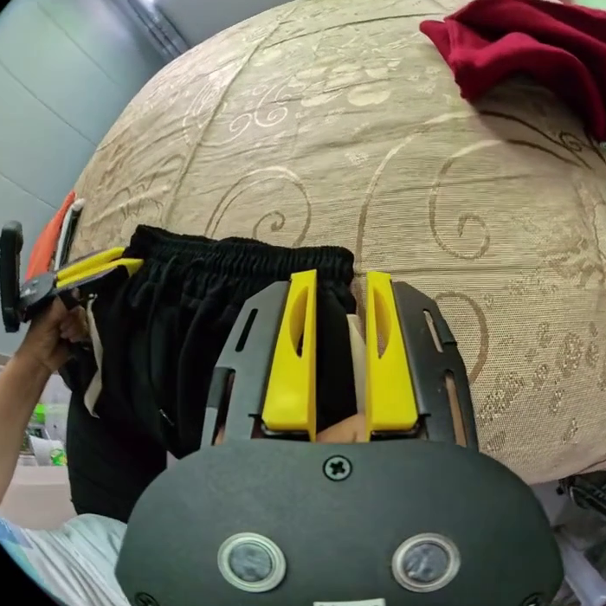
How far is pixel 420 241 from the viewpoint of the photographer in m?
0.251

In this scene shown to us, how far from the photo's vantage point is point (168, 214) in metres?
0.478

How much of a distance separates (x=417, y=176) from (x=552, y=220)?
0.623 ft

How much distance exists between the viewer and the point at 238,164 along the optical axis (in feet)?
1.386

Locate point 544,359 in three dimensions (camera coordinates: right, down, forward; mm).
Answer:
(236, 63, 161)

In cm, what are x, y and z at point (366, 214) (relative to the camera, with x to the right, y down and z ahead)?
(7.8, -11.2, 28.8)

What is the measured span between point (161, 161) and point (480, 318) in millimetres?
827

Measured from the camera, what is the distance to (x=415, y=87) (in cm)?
30.6

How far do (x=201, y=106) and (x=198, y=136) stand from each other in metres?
0.212

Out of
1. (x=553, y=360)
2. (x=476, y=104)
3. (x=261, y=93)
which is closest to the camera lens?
(x=553, y=360)

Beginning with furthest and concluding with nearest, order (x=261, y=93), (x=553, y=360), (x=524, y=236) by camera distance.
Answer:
(x=261, y=93)
(x=524, y=236)
(x=553, y=360)

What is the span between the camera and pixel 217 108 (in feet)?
1.784

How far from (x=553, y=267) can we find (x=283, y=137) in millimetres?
477

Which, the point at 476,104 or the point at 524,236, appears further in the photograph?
the point at 476,104

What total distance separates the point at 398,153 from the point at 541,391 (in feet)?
1.151

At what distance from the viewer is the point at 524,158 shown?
20.9 cm

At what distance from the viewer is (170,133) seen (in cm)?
62.8

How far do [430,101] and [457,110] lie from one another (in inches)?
2.01

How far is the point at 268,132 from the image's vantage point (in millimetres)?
419

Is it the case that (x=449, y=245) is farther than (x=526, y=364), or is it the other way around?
(x=449, y=245)

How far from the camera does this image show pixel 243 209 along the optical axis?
1.239 feet

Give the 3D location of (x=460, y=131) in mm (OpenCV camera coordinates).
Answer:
(225, -258, 257)
